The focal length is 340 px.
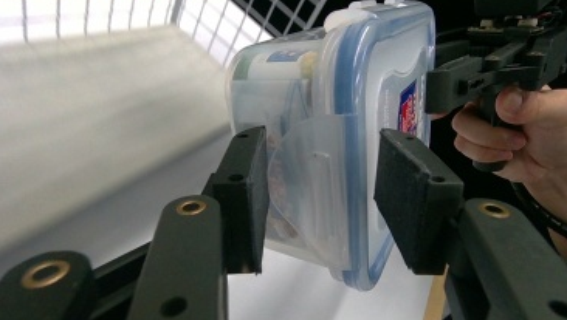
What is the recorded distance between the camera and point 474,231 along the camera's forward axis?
0.067 m

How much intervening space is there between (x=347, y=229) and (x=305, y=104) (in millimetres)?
49

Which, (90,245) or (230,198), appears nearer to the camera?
(230,198)

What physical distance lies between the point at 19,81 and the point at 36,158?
7.8 centimetres

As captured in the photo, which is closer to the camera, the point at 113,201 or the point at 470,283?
the point at 470,283

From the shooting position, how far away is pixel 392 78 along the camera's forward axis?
0.136 meters

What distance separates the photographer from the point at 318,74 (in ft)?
0.355

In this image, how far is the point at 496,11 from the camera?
0.696 ft

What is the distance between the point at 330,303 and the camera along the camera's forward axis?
27.6 cm

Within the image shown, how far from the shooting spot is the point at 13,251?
0.649 ft

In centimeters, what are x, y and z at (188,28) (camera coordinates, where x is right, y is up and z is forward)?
(-11.8, 16.4, 42.7)

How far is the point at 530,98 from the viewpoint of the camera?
18.7 cm

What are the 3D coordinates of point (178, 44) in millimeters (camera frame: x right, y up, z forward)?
(-120, 134, 394)

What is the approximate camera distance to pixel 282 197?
144 millimetres

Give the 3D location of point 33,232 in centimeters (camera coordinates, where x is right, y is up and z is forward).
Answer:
(-14.7, -4.3, 20.3)

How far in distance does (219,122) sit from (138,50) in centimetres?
11.6

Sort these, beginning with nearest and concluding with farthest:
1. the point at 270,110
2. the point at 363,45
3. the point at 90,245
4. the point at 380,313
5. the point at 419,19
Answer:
1. the point at 363,45
2. the point at 270,110
3. the point at 419,19
4. the point at 90,245
5. the point at 380,313

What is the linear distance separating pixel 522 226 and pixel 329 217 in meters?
0.070

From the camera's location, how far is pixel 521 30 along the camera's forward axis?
0.196 m

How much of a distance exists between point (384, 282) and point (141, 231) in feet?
0.735

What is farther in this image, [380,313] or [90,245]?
[380,313]

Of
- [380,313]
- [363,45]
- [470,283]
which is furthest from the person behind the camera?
[380,313]
